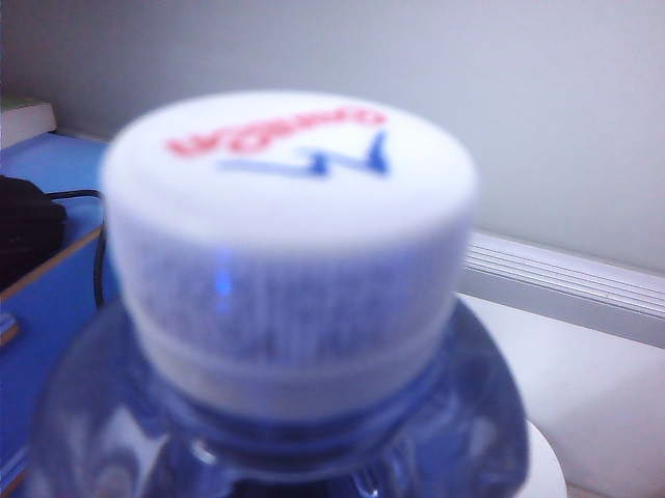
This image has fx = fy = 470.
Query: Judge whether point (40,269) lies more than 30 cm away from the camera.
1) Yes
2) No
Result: 2
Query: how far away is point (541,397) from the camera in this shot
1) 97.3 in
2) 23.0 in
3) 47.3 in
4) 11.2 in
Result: 4
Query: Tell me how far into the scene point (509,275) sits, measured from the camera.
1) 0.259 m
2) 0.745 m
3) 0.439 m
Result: 1
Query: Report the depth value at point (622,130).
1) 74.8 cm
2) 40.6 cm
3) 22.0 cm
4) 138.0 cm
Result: 3
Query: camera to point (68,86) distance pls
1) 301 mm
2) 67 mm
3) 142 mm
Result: 1
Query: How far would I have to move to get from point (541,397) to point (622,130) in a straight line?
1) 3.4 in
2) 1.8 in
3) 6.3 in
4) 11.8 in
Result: 3
